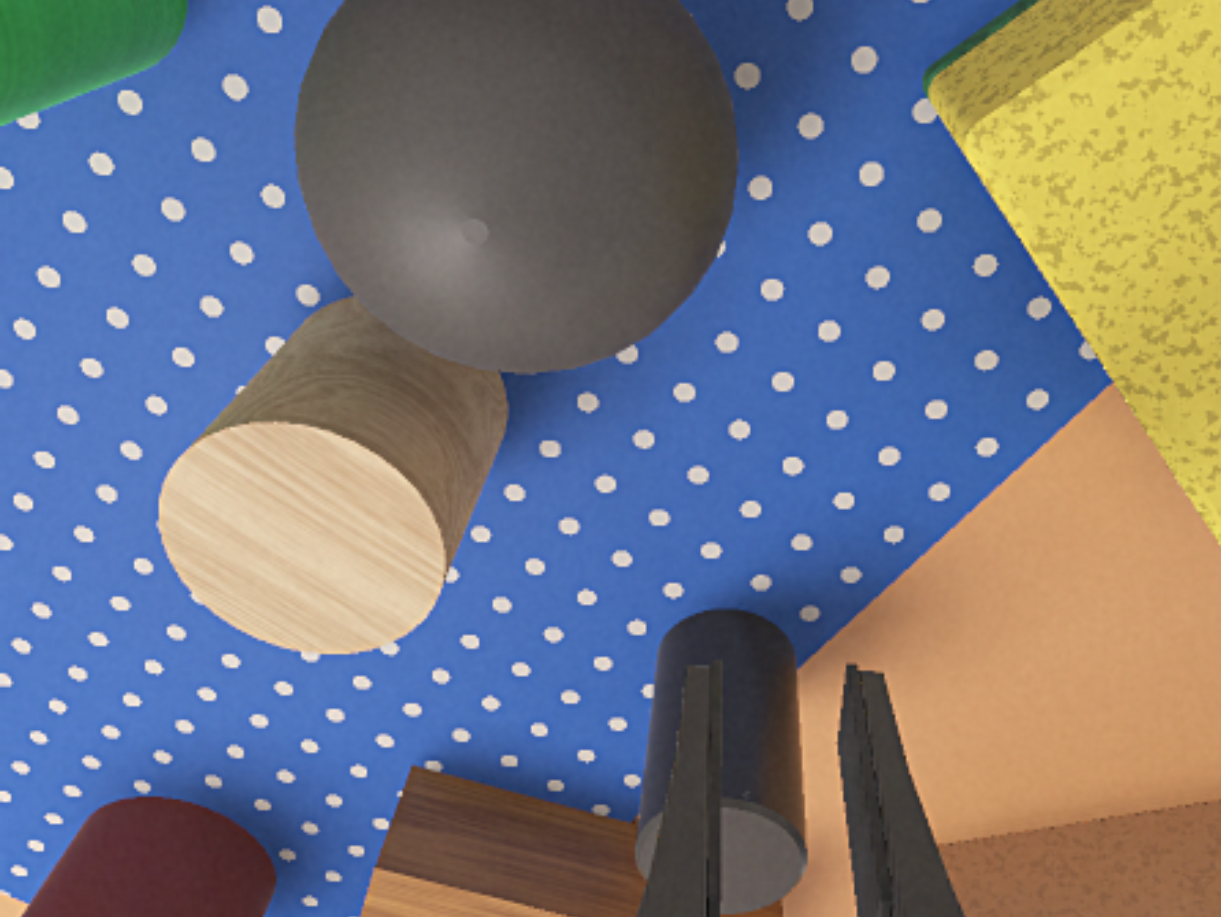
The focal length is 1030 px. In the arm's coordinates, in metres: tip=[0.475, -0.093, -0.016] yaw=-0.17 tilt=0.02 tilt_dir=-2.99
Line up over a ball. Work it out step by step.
Ball: at (516, 149)
Spot straight below the gripper: (771, 442)
Offset right in the image ≈ -0.031 m
Offset up in the image ≈ 0.069 m
Image right, in the arm's axes = (cos(yaw), sin(yaw)) = (cos(-0.17), sin(-0.17)) = (0.986, -0.169)
Image up, in the arm's axes = (-sin(yaw), cos(yaw)) = (0.169, 0.986)
Move = offset right × image right + offset up × image up = -0.031 × (0.986, -0.169) + 0.069 × (0.169, 0.986) = (-0.019, 0.073) m
Target = tip + move = (0.475, -0.093) + (-0.019, 0.073) = (0.456, -0.020) m
Length of the move = √((-0.019)² + 0.073²) = 0.075 m
Lined up already (within 0.02 m)? 0.075 ≥ 0.02, so no
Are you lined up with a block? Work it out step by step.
Block: at (510, 866)
Spot straight below the gripper: (771, 442)
Offset right in the image ≈ -0.051 m
Offset up in the image ≈ -0.097 m
Image right, in the arm's axes = (cos(yaw), sin(yaw)) = (cos(-0.17), sin(-0.17)) = (0.986, -0.169)
Image up, in the arm's axes = (-sin(yaw), cos(yaw)) = (0.169, 0.986)
Move = offset right × image right + offset up × image up = -0.051 × (0.986, -0.169) + (-0.097) × (0.169, 0.986) = (-0.067, -0.087) m
Target = tip + move = (0.475, -0.093) + (-0.067, -0.087) = (0.408, -0.180) m
Length of the move = √((-0.067)² + (-0.087)²) = 0.110 m
Lined up (within 0.02 m)? 0.110 ≥ 0.02, so no
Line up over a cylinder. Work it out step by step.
Cylinder: at (751, 754)
Spot straight below the gripper: (771, 442)
Offset right in the image ≈ -0.001 m
Offset up in the image ≈ -0.039 m
Image right, in the arm's axes = (cos(yaw), sin(yaw)) = (cos(-0.17), sin(-0.17)) = (0.986, -0.169)
Image up, in the arm's axes = (-sin(yaw), cos(yaw)) = (0.169, 0.986)
Move = offset right × image right + offset up × image up = -0.001 × (0.986, -0.169) + (-0.039) × (0.169, 0.986) = (-0.008, -0.038) m
Target = tip + move = (0.475, -0.093) + (-0.008, -0.038) = (0.467, -0.131) m
Length of the move = √((-0.008)² + (-0.038)²) = 0.039 m
Lined up already (within 0.02 m)? 0.039 ≥ 0.02, so no
